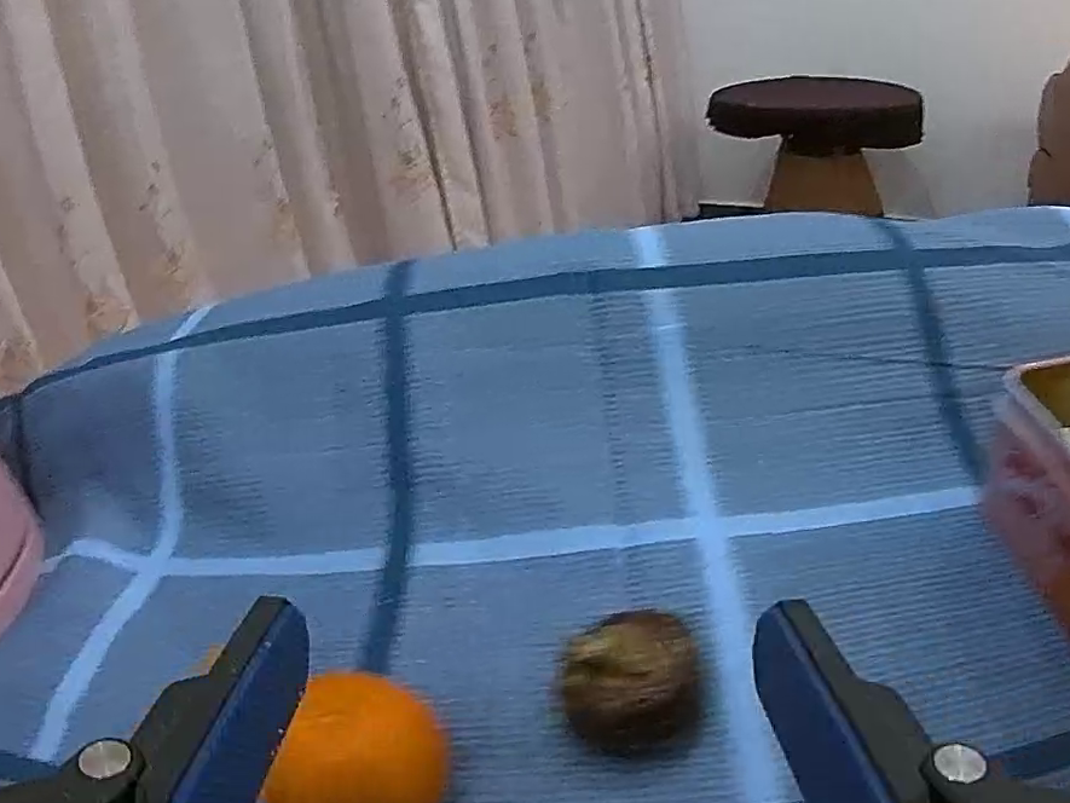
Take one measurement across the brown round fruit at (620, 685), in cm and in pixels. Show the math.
Real size ~ 3.6 cm
Endpoints: (556, 697), (704, 671)
Size in the image = sqrt((704 - 556)**2 + (697 - 671)**2) = 150 px
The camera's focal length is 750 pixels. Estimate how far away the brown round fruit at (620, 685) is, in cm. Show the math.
Distance = focal length * real size / size in the image = 750 * 3.6 / 150 = 18.0 cm
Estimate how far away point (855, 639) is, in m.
0.186
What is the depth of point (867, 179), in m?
1.872
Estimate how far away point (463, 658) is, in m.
0.205
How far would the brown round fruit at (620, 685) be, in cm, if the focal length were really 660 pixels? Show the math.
Distance = focal length * real size / size in the image = 660 * 3.6 / 150 = 15.8 cm
